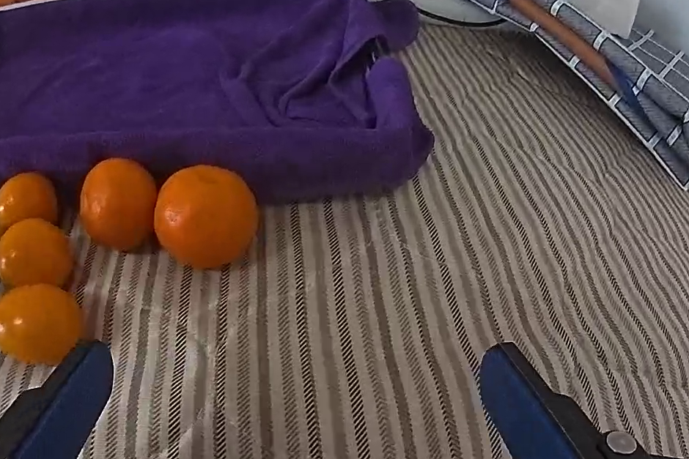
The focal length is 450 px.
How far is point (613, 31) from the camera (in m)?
0.328
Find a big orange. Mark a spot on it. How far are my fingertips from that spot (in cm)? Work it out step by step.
Where the fingertips would meet: at (299, 340), depth ≈ 12.9 cm
Big orange: at (207, 211), depth ≈ 17.0 cm
Ahead = object depth − fingertip depth = 17.0 − 12.9 = 4.1 cm
Right of the fingertips ≈ -3.5 cm
Down from the fingertips ≈ -3.8 cm
Straight-line distance = √(ahead² + right² + down²) = √(4.1² + (-3.5)² + (-3.8)²) = 6.6 cm
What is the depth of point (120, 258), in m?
0.192
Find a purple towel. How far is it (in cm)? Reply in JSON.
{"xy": [268, 83], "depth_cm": 27.1}
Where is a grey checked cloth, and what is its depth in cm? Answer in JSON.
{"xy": [662, 96], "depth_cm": 22.6}
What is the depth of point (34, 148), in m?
0.190
